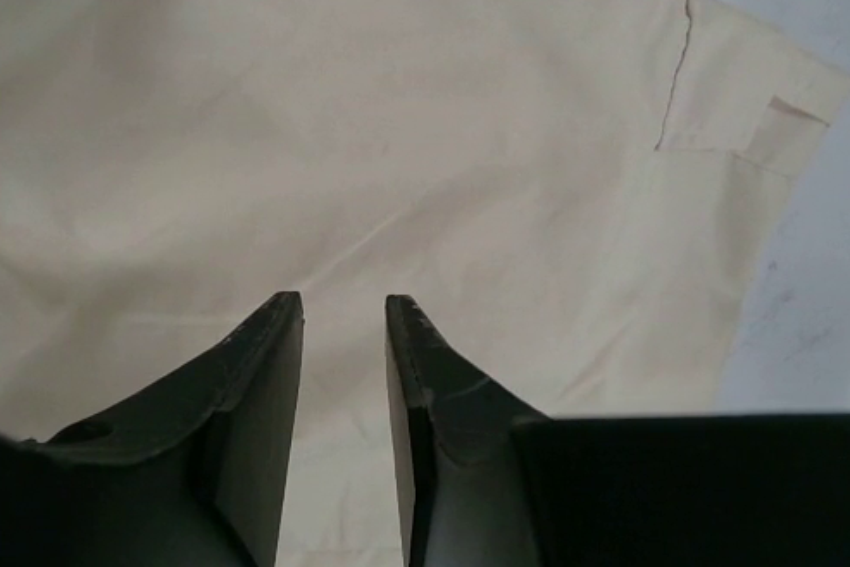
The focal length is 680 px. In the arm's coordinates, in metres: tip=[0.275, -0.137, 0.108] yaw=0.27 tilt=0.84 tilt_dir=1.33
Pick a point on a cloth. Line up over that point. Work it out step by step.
Cloth: at (340, 71)
Spot straight below the gripper: (244, 247)
Gap right in the picture ≈ 0.031 m
Gap up in the picture ≈ 0.055 m
Picture right, in the arm's axes = (cos(yaw), sin(yaw)) = (cos(0.27), sin(0.27)) = (0.964, 0.267)
Picture up, in the arm's axes = (-sin(yaw), cos(yaw)) = (-0.267, 0.964)
Move = gap right * picture right + gap up * picture up = 0.031 * (0.964, 0.267) + 0.055 * (-0.267, 0.964) = (0.015, 0.061) m
New position = tip + move = (0.275, -0.137) + (0.015, 0.061) = (0.290, -0.076) m
Distance to move = sqrt(0.015^2 + 0.061^2) = 0.063 m
Already lined up (within 0.02 m)? 0.063 >= 0.02, so no
